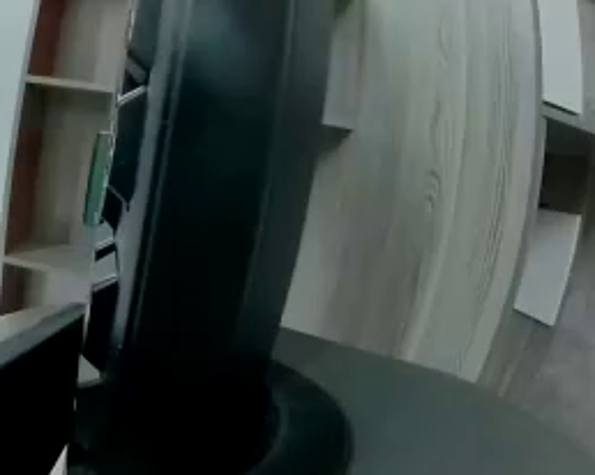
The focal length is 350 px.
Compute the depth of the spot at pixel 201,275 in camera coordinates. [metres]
0.065 metres
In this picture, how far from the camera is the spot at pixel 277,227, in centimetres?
6.8 centimetres
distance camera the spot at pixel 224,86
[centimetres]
5.6 centimetres
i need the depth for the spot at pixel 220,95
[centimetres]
5.6 centimetres
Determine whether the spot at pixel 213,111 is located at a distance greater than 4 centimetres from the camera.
yep
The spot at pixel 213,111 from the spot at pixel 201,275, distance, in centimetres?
3.0 centimetres
